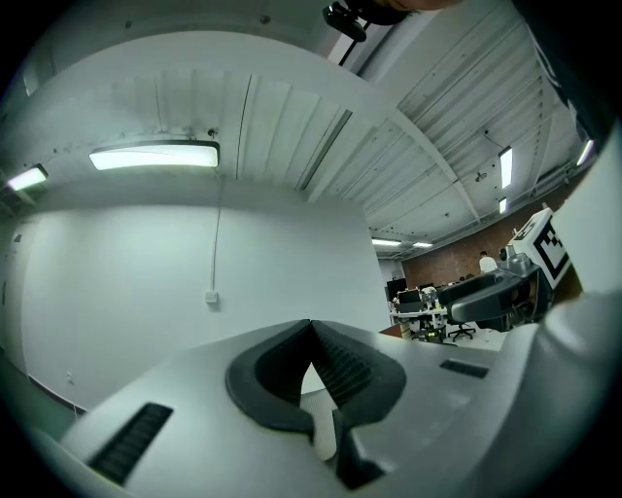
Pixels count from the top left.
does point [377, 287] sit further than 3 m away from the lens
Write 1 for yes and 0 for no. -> 0
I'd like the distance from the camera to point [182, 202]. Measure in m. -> 1.05 m.
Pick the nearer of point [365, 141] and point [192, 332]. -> Point [192, 332].
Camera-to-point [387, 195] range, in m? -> 2.23 m.
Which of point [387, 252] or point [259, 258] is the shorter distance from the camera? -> Point [259, 258].
